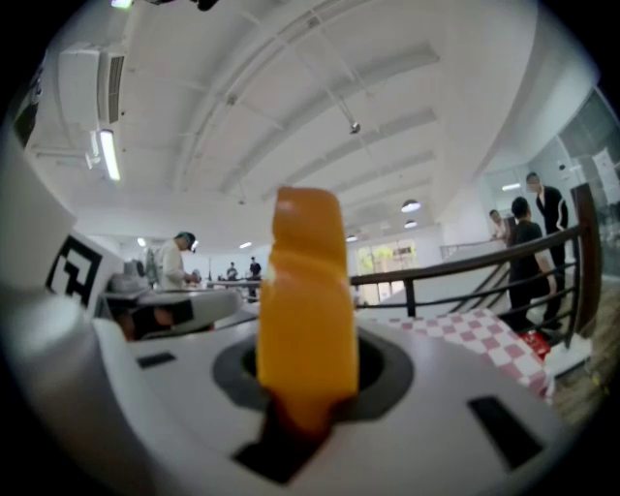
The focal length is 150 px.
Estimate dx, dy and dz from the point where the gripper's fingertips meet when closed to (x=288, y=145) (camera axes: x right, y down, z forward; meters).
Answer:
(-0.523, -2.179, 2.688)

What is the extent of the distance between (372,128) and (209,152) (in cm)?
336.9

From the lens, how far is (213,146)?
86.61 inches

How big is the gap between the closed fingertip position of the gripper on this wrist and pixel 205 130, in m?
2.951

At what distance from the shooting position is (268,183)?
4004 millimetres

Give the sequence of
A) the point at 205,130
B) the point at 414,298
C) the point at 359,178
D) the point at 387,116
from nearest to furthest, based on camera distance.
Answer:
the point at 414,298 → the point at 205,130 → the point at 387,116 → the point at 359,178

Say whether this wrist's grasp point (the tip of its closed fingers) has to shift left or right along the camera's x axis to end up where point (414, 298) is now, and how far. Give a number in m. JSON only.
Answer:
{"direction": "right", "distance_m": 0.620}

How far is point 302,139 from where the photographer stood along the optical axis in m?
2.713

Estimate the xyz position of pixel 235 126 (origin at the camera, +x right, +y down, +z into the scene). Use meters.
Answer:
(-1.334, -2.045, 1.959)

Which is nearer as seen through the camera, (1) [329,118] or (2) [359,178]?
(1) [329,118]

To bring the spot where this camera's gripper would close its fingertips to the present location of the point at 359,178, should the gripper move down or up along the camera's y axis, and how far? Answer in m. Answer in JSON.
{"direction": "up", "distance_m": 2.030}

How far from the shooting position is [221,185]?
3439 millimetres

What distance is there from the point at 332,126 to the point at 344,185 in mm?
2122

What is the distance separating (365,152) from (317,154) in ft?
3.865

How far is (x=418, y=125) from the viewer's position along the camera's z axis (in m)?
2.098

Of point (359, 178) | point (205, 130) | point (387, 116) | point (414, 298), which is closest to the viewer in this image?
point (414, 298)

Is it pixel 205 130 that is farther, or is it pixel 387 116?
pixel 387 116

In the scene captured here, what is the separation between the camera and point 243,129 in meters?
2.078

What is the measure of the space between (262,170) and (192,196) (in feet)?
7.124

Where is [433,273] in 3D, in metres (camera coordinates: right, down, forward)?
(0.693, 0.171, 0.691)

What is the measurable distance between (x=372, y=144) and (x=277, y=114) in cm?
212.1

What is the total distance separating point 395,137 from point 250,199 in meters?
4.410

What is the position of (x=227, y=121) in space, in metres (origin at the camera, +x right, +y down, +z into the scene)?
(-1.423, -2.040, 1.799)

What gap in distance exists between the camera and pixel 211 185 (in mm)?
3292

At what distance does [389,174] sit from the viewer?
3730 millimetres

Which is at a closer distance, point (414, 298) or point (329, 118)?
point (414, 298)

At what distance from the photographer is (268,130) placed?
2.262m
